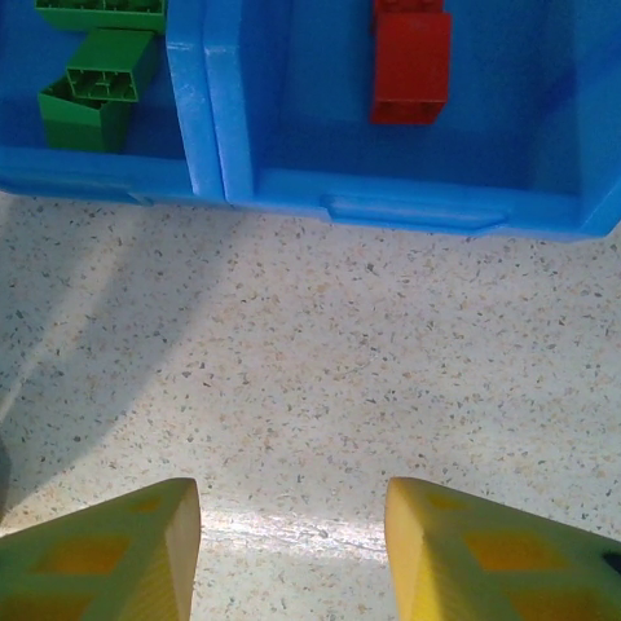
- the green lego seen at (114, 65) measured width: 1.6 inches
